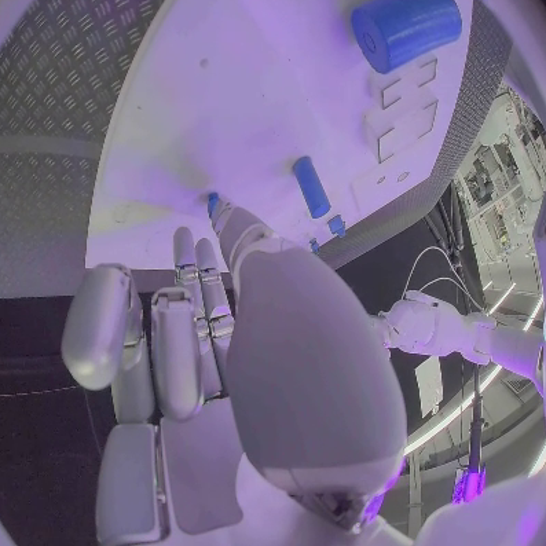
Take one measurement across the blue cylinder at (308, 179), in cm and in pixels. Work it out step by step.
Real size ≈ 4.0 cm
Edges: (300, 159), (323, 215)
Apparent size = √((323 − 300)² + (215 − 159)²) = 61 px
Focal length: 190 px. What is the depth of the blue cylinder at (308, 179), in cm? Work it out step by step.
Distance = focal length × real size ÷ apparent size = 190 × 4.0 ÷ 61 = 12.5 cm
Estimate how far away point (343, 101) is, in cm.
10.1
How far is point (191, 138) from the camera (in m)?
0.091
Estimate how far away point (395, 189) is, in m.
0.245
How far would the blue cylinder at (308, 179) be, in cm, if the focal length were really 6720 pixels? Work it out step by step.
Distance = focal length × real size ÷ apparent size = 6720 × 4.0 ÷ 61 = 440.7 cm
